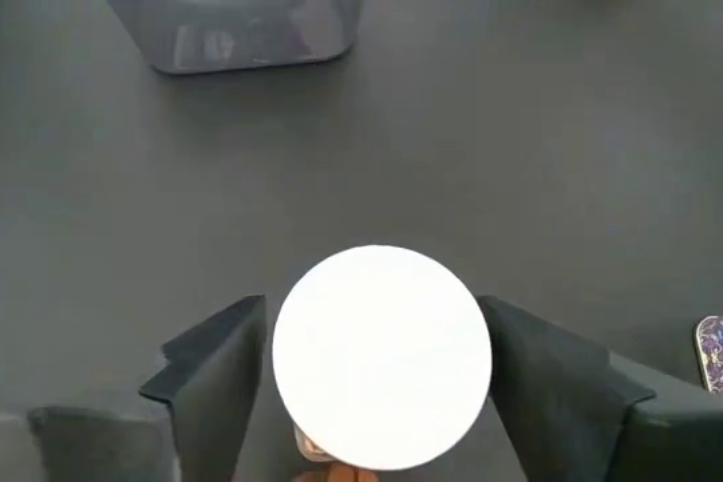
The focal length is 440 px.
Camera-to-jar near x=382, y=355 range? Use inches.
3.4 inches
